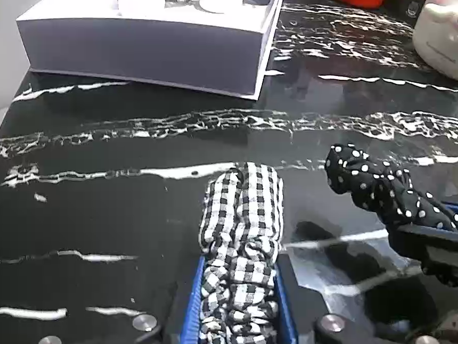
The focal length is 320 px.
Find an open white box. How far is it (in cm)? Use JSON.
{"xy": [157, 43], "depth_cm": 21.4}
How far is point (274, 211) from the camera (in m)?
0.126
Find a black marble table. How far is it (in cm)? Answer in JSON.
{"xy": [126, 167], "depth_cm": 19.4}
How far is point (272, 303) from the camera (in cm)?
10.0
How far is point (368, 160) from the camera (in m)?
0.143
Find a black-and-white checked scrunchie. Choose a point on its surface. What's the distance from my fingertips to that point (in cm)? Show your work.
Where the fingertips would meet: pixel (238, 260), depth ≈ 13.1 cm
Black-and-white checked scrunchie: pixel (242, 229), depth ≈ 11.8 cm
Ahead = object depth − fingertip depth = 11.8 − 13.1 = -1.3 cm
Right of the fingertips ≈ 0.1 cm
Down from the fingertips ≈ -1.5 cm
Straight-line distance = √(ahead² + right² + down²) = √((-1.3)² + 0.1² + (-1.5)²) = 2.0 cm
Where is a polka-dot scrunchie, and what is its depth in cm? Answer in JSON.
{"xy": [378, 185], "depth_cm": 13.6}
